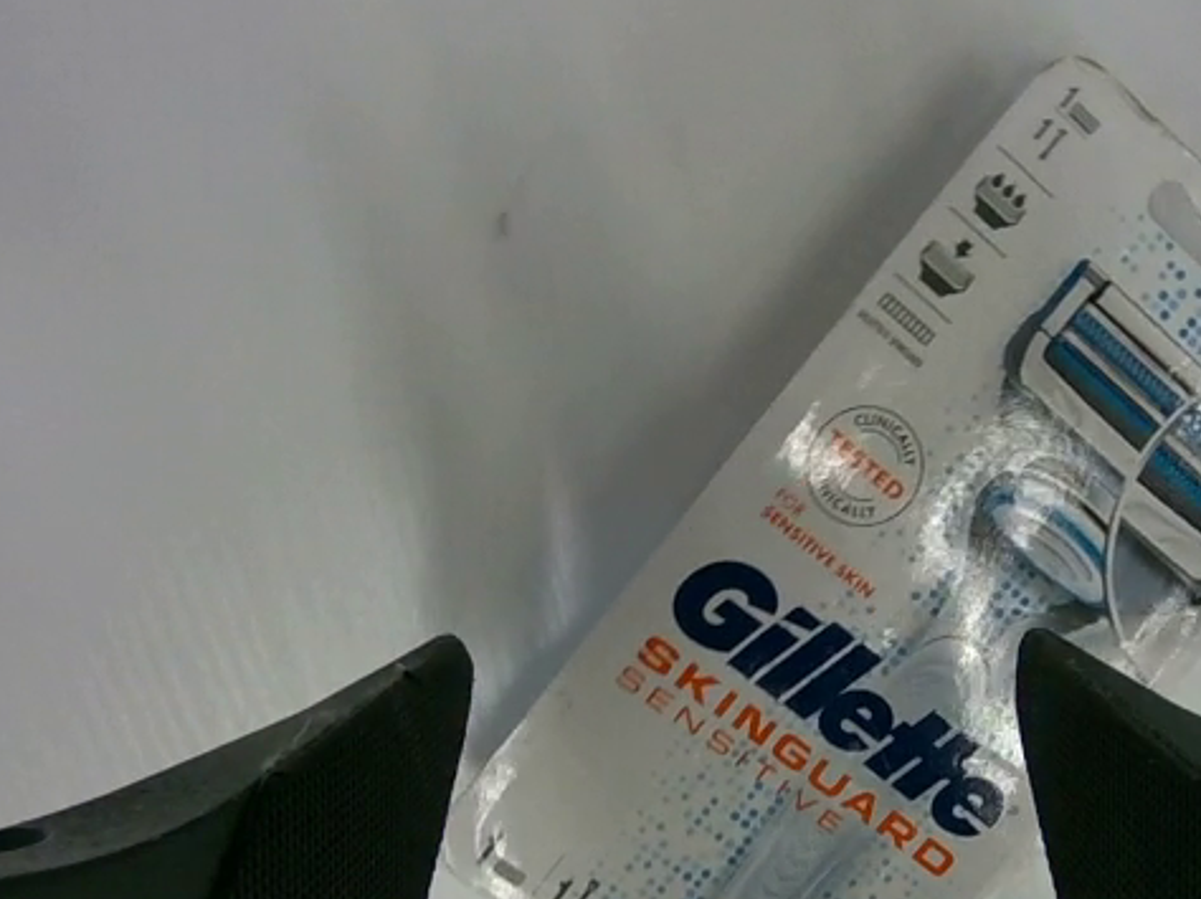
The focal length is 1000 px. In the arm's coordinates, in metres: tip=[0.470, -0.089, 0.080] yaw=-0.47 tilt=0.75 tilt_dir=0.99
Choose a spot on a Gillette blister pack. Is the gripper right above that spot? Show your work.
Gillette blister pack: pixel (1075, 419)
Where the gripper would land: (711, 593)
Gap right in the image ≈ 0.073 m
Gap up in the image ≈ 0.034 m
Image right, in the arm's axes = (cos(yaw), sin(yaw)) = (cos(-0.47), sin(-0.47)) = (0.892, -0.453)
Image up, in the arm's axes = (-sin(yaw), cos(yaw)) = (0.453, 0.892)
Move = gap right × image right + gap up × image up = 0.073 × (0.892, -0.453) + 0.034 × (0.453, 0.892) = (0.081, -0.003) m
New position = tip + move = (0.470, -0.089) + (0.081, -0.003) = (0.551, -0.092) m
Length of the move = √(0.081² + (-0.003)²) = 0.081 m
Lined up (within 0.02 m)? 0.081 ≥ 0.02, so no
